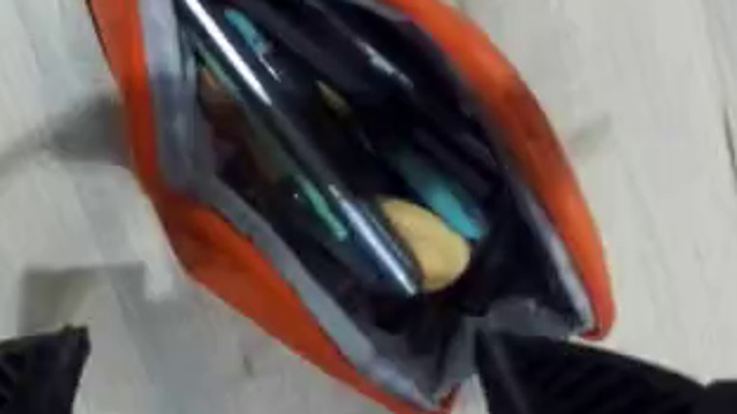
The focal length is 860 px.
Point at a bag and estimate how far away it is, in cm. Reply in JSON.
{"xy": [213, 251], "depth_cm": 27.0}
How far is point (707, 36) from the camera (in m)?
0.334
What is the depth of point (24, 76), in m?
0.319
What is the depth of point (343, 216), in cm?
30.2
